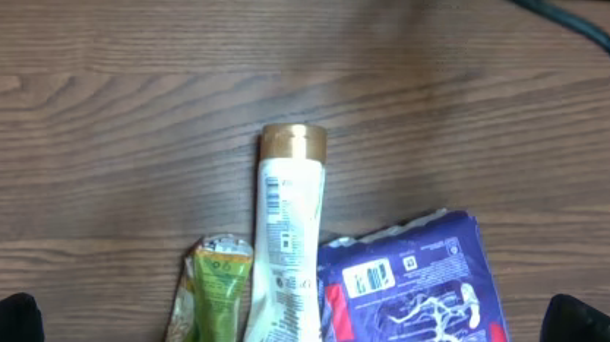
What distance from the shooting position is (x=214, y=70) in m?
0.373

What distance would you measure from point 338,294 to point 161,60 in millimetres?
221

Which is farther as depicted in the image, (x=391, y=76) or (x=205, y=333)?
(x=391, y=76)

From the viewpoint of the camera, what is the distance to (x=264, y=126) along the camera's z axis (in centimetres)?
37.6

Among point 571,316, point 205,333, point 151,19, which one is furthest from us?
point 151,19

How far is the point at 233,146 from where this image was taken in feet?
1.214

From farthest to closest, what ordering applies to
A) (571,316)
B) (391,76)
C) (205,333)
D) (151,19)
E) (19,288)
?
(391,76), (151,19), (19,288), (205,333), (571,316)

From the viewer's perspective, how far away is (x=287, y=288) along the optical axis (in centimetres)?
32.3

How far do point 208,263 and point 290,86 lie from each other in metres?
0.158

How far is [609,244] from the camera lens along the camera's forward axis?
421mm

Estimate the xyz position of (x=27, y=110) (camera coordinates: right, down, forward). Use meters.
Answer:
(-0.209, -0.046, 0.345)

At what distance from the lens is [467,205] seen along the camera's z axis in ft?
1.314

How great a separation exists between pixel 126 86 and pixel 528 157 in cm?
33.9

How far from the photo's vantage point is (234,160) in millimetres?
369

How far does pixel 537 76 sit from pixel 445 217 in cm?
16.7

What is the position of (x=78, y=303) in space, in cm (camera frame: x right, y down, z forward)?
(-16.5, 9.6, 33.9)

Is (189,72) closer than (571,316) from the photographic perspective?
No

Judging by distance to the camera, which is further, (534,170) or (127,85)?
(534,170)

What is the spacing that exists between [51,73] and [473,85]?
34.3 cm

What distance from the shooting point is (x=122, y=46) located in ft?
1.187

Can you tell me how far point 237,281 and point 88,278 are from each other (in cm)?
12.1

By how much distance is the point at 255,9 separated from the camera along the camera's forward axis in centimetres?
38.4

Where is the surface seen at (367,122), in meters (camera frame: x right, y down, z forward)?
(0.051, -0.040, 0.392)
